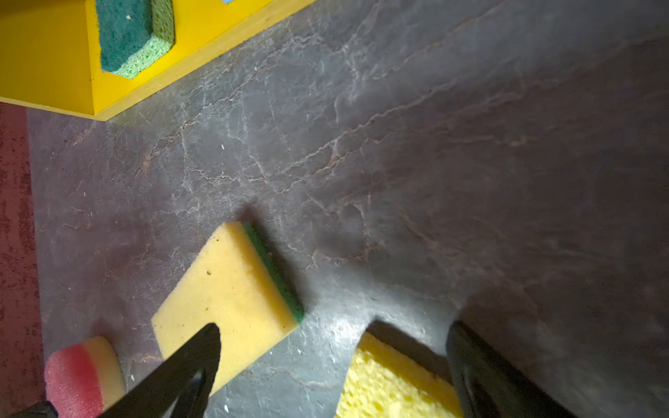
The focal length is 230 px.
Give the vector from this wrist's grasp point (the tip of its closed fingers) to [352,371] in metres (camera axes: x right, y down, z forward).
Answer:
(0.011, 0.020, 0.010)

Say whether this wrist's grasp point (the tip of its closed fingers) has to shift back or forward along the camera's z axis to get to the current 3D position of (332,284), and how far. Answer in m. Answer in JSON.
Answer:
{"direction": "forward", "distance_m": 0.032}

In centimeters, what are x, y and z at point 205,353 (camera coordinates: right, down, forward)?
(-4.5, 5.1, 8.5)

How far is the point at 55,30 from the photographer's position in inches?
8.49

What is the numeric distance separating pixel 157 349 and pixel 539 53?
1.076 ft

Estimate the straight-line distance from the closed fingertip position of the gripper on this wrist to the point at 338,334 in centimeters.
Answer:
3.4

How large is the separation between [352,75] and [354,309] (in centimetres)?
11.1

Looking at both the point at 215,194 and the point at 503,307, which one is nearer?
the point at 503,307

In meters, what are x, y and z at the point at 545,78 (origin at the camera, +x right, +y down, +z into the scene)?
(0.076, -0.041, 0.083)

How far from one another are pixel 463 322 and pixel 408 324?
23mm

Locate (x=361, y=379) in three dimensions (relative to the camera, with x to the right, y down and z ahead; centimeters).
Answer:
(1.4, 7.3, 10.3)

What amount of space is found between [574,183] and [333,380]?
13.4cm

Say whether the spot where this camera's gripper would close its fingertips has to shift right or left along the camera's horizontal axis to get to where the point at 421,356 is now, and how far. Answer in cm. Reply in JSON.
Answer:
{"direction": "right", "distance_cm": 4.3}

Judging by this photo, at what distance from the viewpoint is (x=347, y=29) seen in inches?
4.61

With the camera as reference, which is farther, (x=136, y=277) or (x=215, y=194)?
(x=136, y=277)

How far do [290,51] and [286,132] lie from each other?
0.140ft

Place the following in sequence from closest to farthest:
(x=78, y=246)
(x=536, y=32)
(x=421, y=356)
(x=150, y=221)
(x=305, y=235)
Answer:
1. (x=536, y=32)
2. (x=421, y=356)
3. (x=305, y=235)
4. (x=150, y=221)
5. (x=78, y=246)

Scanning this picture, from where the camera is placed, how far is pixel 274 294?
129 mm

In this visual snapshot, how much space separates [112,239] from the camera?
257mm

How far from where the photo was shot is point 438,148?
100mm

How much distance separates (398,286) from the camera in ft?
0.360

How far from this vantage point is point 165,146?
20.0cm

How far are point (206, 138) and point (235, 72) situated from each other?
1.93 inches

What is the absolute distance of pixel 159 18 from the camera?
0.156m

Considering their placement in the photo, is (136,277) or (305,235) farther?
(136,277)

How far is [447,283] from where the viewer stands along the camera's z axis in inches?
3.94

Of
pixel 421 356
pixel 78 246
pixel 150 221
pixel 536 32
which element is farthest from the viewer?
pixel 78 246
